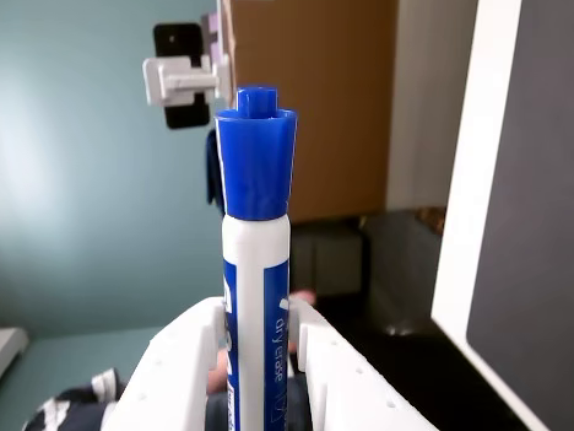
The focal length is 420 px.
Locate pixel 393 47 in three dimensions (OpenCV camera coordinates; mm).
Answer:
(145, -231, 616)

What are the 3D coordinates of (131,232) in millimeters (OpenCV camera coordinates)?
(-1123, 123, 3012)

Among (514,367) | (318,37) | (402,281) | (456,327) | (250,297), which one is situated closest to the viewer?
(250,297)

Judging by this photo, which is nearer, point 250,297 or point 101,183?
point 250,297

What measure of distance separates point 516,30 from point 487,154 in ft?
0.320

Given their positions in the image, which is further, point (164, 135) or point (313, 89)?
point (164, 135)

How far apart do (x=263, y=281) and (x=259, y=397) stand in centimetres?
4.2

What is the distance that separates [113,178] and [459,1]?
2.631m

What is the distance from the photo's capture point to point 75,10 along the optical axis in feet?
8.007

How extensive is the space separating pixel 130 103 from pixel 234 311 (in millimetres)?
2831

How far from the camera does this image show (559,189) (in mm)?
308

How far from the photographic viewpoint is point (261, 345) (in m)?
0.127

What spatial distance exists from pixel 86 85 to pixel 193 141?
722 millimetres

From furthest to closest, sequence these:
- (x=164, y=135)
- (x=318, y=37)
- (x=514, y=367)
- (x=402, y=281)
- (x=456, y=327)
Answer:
(x=164, y=135) → (x=402, y=281) → (x=318, y=37) → (x=456, y=327) → (x=514, y=367)

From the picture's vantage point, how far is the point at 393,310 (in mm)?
2077

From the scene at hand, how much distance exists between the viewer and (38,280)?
3030 millimetres

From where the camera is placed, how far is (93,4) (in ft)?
8.032

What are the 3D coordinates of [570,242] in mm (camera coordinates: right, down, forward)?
(190, 19, 300)

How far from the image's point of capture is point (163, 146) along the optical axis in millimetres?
2821

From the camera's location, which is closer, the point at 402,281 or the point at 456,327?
the point at 456,327

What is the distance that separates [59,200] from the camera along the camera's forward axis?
2817 millimetres

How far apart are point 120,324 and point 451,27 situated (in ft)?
10.897

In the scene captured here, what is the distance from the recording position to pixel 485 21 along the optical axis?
1.278ft
